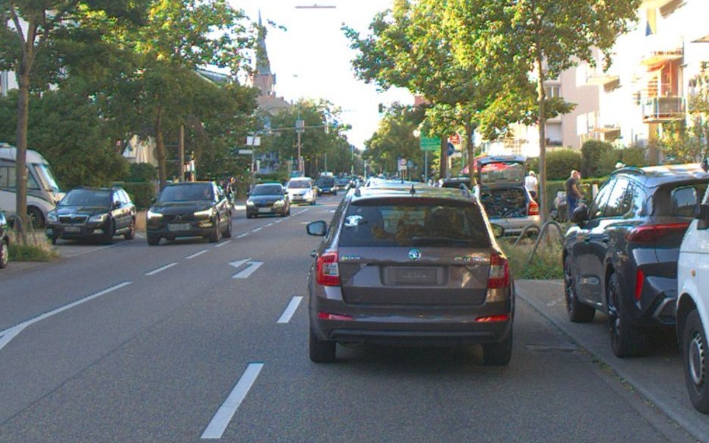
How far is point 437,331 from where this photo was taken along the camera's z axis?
938 centimetres

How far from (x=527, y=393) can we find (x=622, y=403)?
0.72 meters

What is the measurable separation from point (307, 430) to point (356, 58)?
47.5m

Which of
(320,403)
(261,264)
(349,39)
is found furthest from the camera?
(349,39)

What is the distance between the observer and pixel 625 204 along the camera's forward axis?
1103 centimetres

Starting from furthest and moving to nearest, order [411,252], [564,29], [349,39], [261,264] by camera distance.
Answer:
1. [349,39]
2. [261,264]
3. [564,29]
4. [411,252]

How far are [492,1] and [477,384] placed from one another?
506 inches

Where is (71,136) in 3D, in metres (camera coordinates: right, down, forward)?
(-10.99, -3.16, 47.95)

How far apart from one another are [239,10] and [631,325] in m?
37.5

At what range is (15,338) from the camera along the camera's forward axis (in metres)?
12.6

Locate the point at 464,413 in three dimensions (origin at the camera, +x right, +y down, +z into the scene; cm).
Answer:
(74, 123, 822)

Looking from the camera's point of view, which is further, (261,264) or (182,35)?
(182,35)

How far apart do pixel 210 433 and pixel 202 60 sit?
4006 centimetres

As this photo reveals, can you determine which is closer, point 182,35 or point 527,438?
point 527,438

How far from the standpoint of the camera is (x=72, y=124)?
47.9 metres

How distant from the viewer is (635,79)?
60.9 meters

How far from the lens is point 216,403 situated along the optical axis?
8.63 m

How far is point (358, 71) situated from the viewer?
172 ft

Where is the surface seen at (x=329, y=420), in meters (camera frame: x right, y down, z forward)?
(-0.16, 1.22, 7.97)

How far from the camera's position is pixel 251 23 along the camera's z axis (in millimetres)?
42531

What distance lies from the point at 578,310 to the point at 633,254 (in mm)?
3225

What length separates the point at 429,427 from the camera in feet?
25.5

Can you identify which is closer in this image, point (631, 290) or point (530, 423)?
point (530, 423)
